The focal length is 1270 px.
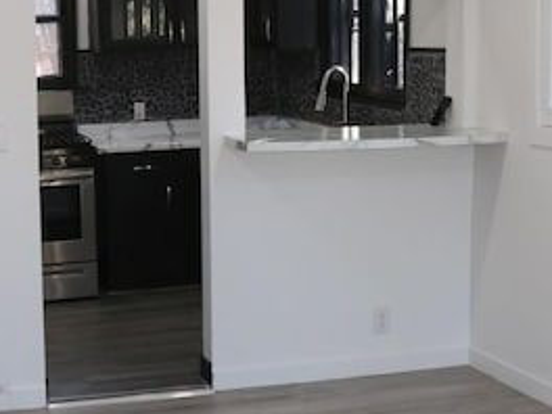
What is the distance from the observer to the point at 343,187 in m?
5.82

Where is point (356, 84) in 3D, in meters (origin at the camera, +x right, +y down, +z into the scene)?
(0.46, -0.70, 7.28)

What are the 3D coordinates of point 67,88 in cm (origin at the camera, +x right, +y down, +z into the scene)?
(-127, -72, 780)

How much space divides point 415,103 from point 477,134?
851mm

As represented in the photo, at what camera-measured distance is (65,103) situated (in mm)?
7828

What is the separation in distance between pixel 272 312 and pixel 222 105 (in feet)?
3.20

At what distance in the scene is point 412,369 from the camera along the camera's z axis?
6.05 meters

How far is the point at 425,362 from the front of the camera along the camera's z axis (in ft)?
19.9

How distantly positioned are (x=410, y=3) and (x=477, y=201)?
1.18 metres

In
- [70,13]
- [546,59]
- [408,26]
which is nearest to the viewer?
[546,59]

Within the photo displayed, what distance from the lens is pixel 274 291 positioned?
19.1 feet

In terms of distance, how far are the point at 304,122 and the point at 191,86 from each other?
2.57ft

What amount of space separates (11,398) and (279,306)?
1.24 m

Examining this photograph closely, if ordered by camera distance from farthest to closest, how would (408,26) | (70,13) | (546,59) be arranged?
(70,13) > (408,26) > (546,59)

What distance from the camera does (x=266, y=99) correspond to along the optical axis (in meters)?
8.39

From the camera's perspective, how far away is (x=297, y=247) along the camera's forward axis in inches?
229

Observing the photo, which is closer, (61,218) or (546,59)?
(546,59)

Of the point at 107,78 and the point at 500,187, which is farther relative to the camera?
the point at 107,78

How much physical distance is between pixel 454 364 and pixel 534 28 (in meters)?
1.70

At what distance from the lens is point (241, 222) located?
18.8 feet

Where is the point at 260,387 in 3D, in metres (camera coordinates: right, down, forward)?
(-0.07, 0.82, 5.82)

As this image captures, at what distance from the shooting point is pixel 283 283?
19.1 feet

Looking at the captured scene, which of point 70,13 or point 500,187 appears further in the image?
point 70,13
